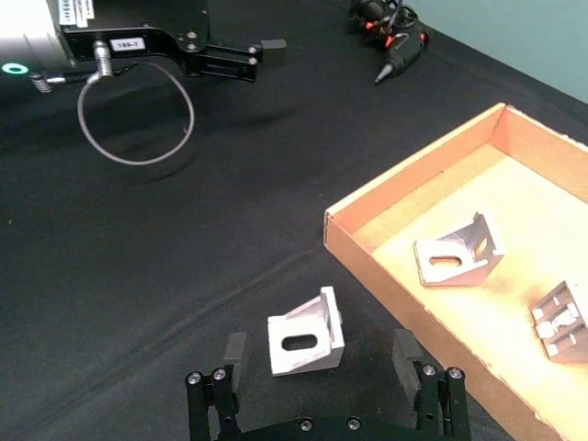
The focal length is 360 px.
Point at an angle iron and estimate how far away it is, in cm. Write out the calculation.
Location: (305, 333)
Edges: (300, 305), (309, 370)
Apparent span = √((309 − 300)² + (370 − 305)²) = 66 px
Real span ≈ 3.7 cm
Depth = focal length × real span ÷ apparent span = 360 × 3.7 ÷ 66 = 20.2 cm
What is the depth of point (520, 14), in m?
0.536
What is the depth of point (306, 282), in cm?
25.2
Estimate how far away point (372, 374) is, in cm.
21.4
